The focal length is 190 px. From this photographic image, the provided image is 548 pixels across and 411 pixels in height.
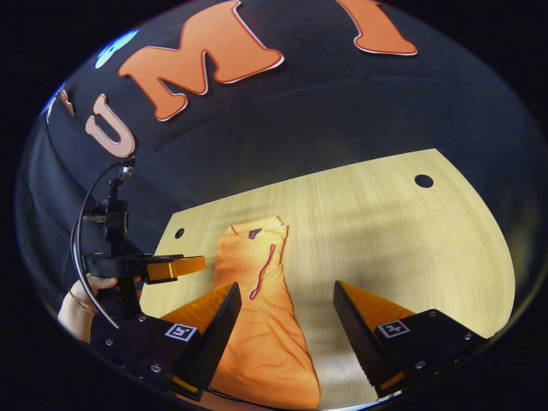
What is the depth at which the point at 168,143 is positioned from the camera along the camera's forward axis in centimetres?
46.6

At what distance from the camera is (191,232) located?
2.080ft

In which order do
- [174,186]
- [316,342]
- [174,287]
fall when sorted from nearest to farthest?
[316,342], [174,287], [174,186]

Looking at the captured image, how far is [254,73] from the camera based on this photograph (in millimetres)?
287

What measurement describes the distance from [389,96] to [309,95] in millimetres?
194

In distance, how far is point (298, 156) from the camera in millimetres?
513

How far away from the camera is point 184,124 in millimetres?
409

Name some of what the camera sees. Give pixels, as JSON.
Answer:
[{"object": "cabled handheld rig", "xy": [113, 252]}]

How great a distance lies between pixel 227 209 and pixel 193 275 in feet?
0.948

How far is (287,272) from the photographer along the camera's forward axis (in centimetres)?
37.0

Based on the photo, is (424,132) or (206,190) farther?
(206,190)

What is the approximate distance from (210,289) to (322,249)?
30.1cm

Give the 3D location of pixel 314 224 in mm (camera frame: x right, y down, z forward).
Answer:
(100, 51, 438)

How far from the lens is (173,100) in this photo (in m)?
0.332

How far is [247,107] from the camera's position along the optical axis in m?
0.373

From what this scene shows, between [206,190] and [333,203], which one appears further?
[206,190]

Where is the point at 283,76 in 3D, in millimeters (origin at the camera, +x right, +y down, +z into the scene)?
(17, -306, 294)

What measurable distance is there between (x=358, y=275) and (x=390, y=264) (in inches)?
2.66
